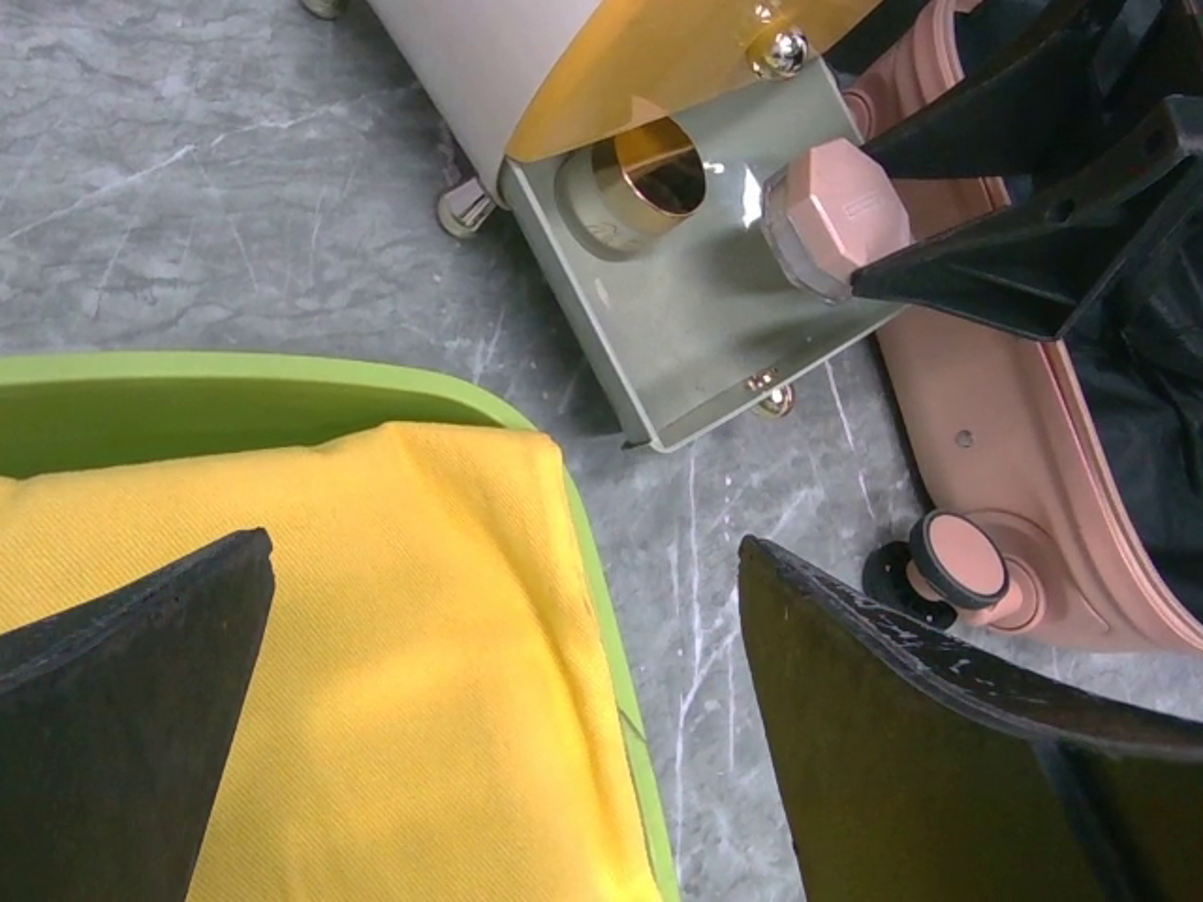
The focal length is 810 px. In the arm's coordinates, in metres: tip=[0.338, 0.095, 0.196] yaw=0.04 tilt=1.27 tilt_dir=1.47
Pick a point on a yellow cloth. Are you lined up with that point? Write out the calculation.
Yellow cloth: pixel (427, 780)
Going straight down, the gripper lands at: (361, 624)
Gap right in the image ≈ 0.022 m
Gap up in the image ≈ -0.043 m
Image right, in the arm's axes = (cos(yaw), sin(yaw)) = (cos(0.04), sin(0.04)) = (0.999, 0.040)
Image up, in the arm's axes = (-sin(yaw), cos(yaw)) = (-0.040, 0.999)
Move = gap right × image right + gap up × image up = 0.022 × (0.999, 0.040) + (-0.043) × (-0.040, 0.999) = (0.024, -0.042) m
Goal = tip + move = (0.338, 0.095) + (0.024, -0.042) = (0.362, 0.053) m
Distance to move = √(0.024² + (-0.042)²) = 0.048 m
Lined up (within 0.02 m)? 0.048 ≥ 0.02, so no
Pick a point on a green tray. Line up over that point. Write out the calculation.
Green tray: pixel (17, 414)
Going straight down, the gripper lands at: (361, 624)
Gap right in the image ≈ -0.099 m
Gap up in the image ≈ 0.050 m
Image right, in the arm's axes = (cos(yaw), sin(yaw)) = (cos(0.04), sin(0.04)) = (0.999, 0.040)
Image up, in the arm's axes = (-sin(yaw), cos(yaw)) = (-0.040, 0.999)
Move = gap right × image right + gap up × image up = -0.099 × (0.999, 0.040) + 0.050 × (-0.040, 0.999) = (-0.101, 0.046) m
Goal = tip + move = (0.338, 0.095) + (-0.101, 0.046) = (0.237, 0.141) m
Distance to move = √((-0.101)² + 0.046²) = 0.111 m
Lined up to begin with (within 0.02 m)? 0.111 ≥ 0.02, so no
